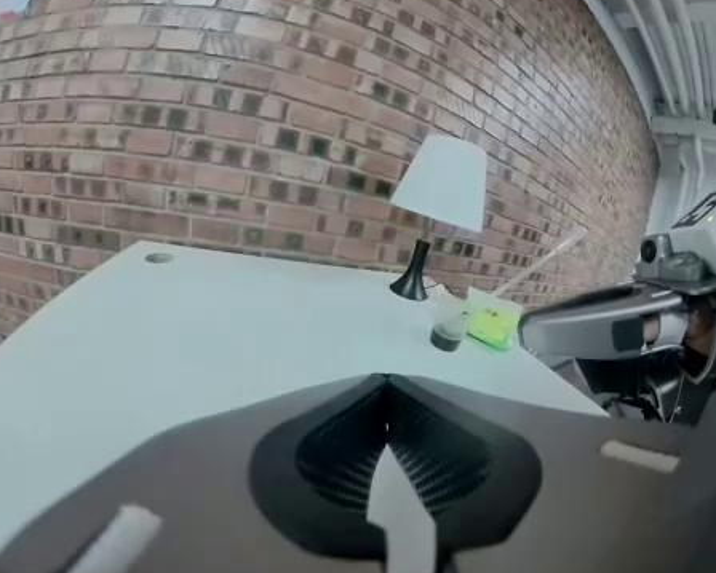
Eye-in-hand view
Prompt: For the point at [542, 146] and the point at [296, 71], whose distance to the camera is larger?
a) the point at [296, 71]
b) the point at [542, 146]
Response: b

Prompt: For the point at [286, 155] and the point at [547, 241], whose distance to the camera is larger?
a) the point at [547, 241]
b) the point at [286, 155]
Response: a

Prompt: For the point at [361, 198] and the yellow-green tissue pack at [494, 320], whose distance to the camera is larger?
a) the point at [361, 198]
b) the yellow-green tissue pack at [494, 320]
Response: a

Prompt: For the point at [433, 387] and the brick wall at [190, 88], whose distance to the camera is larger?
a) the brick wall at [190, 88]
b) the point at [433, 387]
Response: a

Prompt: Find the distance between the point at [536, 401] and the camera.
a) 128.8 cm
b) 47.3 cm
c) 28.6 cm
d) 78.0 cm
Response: c

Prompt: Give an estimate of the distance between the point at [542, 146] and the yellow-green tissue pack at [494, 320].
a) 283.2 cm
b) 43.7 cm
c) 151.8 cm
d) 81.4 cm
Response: d

